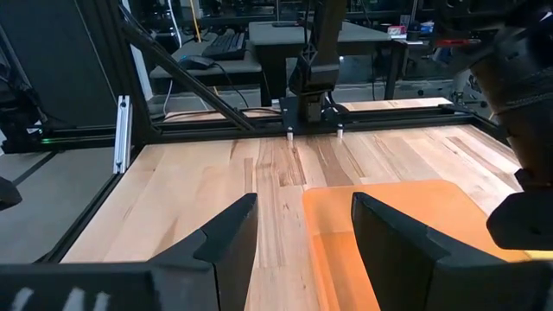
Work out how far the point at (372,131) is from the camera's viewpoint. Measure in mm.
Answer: roughly 610 mm
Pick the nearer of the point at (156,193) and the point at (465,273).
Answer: the point at (465,273)
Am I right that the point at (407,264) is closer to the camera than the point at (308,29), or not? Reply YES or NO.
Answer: YES
